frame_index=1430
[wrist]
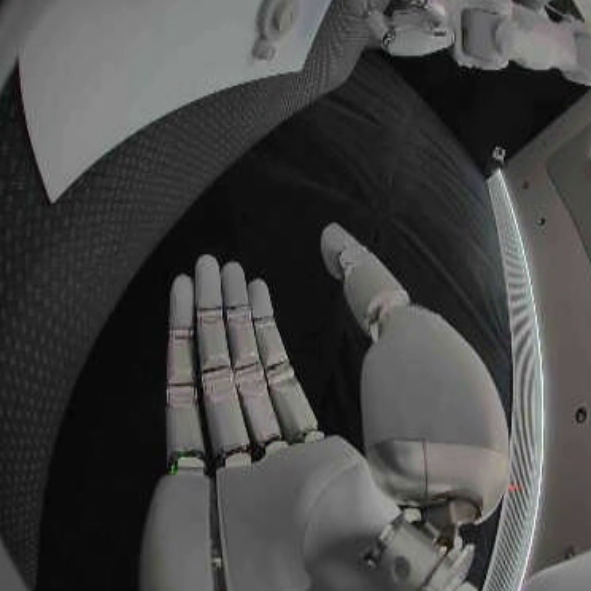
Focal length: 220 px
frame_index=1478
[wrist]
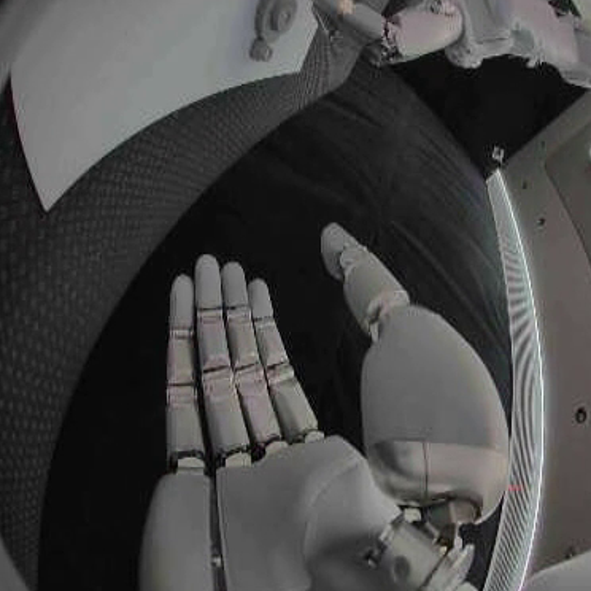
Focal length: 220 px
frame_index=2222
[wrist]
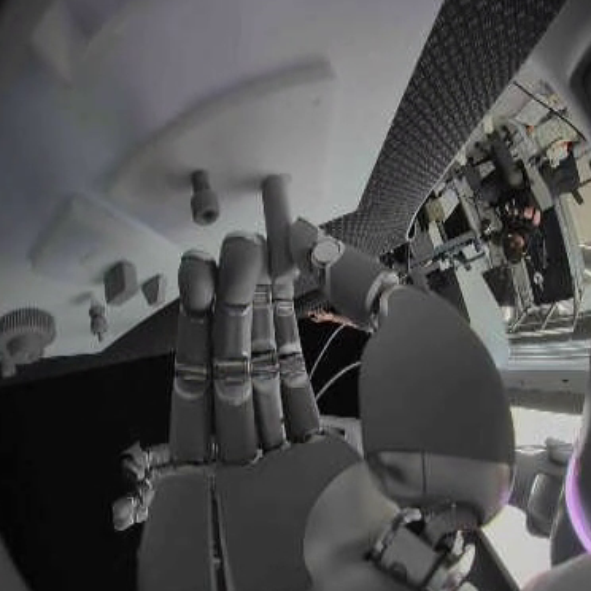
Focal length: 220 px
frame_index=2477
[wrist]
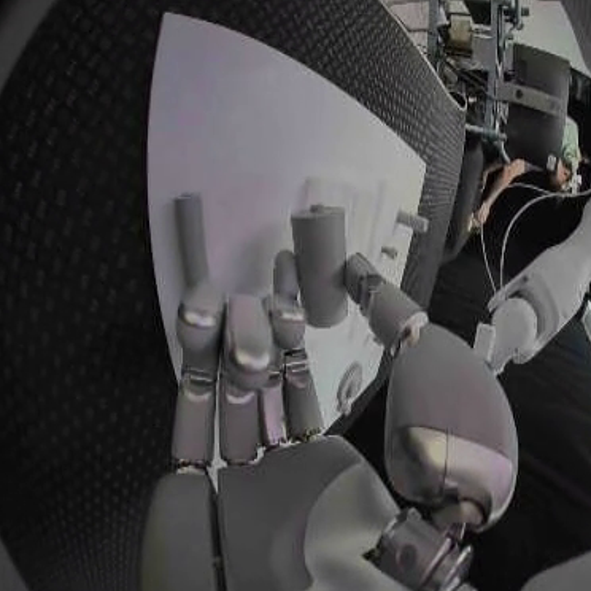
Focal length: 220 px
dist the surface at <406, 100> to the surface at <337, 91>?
approx. 146 mm
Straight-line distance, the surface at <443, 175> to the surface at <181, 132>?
approx. 558 mm
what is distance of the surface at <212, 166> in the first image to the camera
approx. 287 mm
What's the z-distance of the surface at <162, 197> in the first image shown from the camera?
approx. 221 mm
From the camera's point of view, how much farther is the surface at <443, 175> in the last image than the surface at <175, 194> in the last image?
approx. 309 mm
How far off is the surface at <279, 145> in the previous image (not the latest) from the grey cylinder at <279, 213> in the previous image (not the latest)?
approx. 32 mm
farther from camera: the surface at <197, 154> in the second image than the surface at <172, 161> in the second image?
yes
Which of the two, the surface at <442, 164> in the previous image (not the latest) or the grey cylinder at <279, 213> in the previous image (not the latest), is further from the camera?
the surface at <442, 164> in the previous image (not the latest)
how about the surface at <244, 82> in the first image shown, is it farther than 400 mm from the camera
no
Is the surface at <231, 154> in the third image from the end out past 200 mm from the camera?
yes
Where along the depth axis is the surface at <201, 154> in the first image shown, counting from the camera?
approx. 246 mm
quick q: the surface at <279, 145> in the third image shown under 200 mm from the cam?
yes
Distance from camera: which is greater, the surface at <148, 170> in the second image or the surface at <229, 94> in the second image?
the surface at <229, 94> in the second image
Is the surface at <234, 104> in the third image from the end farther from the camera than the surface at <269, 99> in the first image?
no
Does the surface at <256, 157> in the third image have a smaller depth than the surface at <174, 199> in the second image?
yes
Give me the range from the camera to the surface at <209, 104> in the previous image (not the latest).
approx. 73 mm
